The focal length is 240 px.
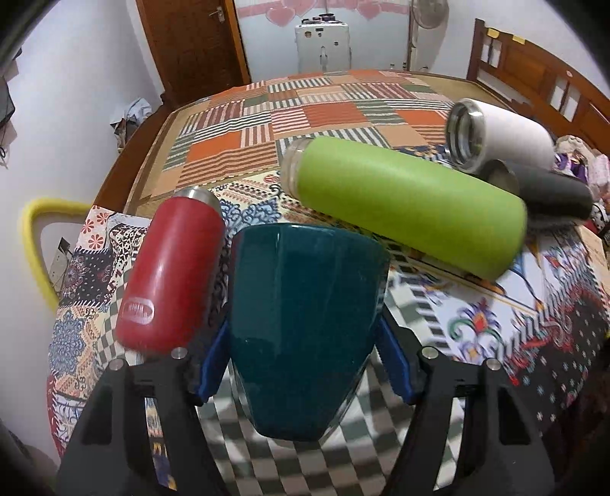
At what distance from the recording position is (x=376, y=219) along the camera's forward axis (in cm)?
14.7

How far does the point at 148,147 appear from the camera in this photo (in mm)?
686

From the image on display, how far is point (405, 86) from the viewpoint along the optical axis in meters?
0.817

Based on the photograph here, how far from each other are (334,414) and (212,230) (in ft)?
0.433

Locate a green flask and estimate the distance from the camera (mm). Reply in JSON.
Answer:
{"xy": [408, 205], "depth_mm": 129}

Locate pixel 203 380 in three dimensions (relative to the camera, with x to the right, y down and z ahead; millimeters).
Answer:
(-34, 45, 63)

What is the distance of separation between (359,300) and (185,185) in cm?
59.0

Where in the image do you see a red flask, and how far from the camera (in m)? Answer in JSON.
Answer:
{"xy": [172, 270], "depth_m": 0.117}

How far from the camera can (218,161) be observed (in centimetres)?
57.6

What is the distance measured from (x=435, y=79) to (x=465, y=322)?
1432mm

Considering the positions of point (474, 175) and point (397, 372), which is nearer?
point (397, 372)

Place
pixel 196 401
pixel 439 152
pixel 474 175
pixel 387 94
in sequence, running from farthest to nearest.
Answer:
pixel 387 94 → pixel 439 152 → pixel 474 175 → pixel 196 401

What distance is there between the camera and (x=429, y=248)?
13.7 centimetres

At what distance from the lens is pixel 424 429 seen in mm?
41

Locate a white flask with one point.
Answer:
(500, 133)

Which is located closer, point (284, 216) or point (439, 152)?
point (284, 216)

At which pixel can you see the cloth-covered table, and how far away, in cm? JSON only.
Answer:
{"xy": [477, 317], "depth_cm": 12.7}

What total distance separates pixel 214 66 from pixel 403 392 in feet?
8.803

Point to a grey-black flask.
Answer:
(545,190)

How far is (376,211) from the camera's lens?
0.468 ft

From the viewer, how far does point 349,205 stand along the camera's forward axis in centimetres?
15.1

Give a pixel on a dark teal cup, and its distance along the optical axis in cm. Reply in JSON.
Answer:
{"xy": [305, 317], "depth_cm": 7.8}

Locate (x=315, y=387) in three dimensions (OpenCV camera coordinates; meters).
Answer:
(0.004, 0.054, 0.078)
